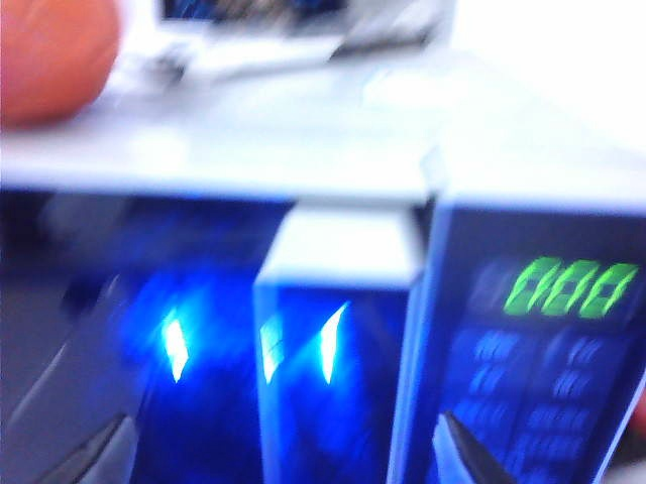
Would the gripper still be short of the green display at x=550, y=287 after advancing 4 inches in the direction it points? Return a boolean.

False

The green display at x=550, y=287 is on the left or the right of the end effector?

right

